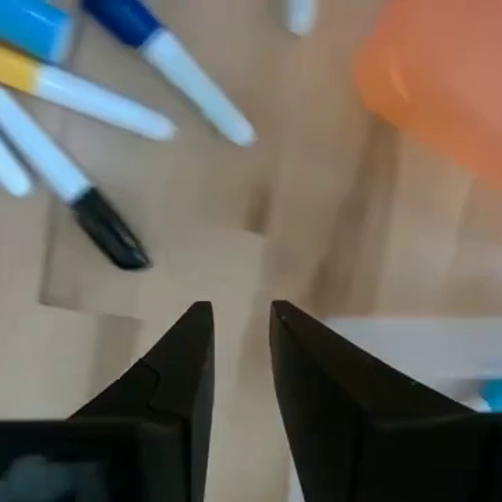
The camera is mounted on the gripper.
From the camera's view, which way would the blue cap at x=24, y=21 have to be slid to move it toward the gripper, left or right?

right

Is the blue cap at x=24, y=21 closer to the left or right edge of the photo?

left

